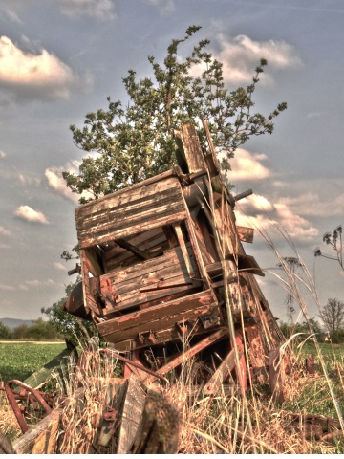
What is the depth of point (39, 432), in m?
3.665
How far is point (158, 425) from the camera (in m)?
1.481
